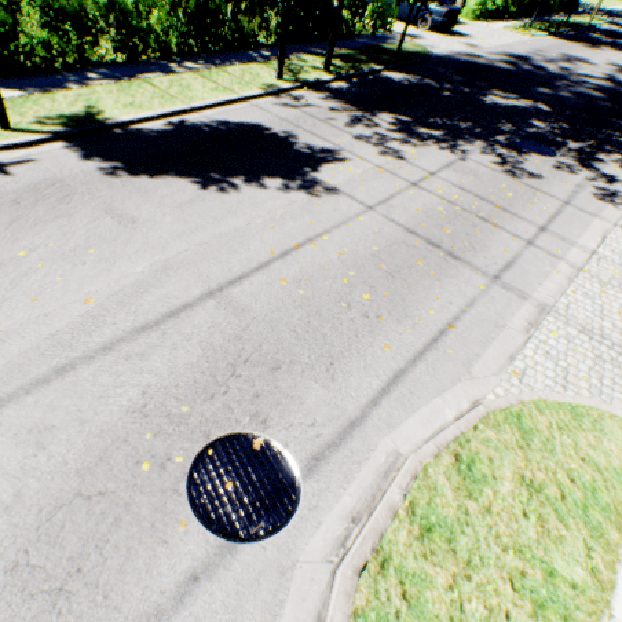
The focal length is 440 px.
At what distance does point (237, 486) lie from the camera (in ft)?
14.1

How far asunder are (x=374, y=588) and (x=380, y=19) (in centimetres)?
2284

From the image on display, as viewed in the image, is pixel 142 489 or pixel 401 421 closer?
pixel 142 489

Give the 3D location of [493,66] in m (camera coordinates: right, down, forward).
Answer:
(7.89, -10.70, 20.32)

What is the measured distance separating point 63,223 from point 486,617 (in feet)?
24.1

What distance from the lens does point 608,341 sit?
7.25 meters

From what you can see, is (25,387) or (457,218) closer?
(25,387)

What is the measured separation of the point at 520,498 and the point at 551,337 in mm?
3073

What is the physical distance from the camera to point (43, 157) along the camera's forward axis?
8.03m

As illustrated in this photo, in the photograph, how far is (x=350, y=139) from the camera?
37.3 ft

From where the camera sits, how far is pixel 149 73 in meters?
11.9

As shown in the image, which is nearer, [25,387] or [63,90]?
[25,387]

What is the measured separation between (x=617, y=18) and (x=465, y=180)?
48139 millimetres

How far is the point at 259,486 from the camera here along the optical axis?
4.36m

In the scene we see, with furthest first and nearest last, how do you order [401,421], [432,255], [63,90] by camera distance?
[63,90] > [432,255] > [401,421]

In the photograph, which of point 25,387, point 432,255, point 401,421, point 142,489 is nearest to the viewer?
point 142,489

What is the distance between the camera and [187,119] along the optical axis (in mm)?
10514

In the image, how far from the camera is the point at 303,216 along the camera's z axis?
824 cm

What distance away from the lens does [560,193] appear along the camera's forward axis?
11296mm

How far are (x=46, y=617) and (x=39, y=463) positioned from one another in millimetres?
1344

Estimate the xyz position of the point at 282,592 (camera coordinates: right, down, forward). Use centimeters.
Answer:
(-25, 242, 373)

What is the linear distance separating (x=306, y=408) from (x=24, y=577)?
10.2ft

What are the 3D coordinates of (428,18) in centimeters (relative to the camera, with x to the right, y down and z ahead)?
(579, -1467, 2304)
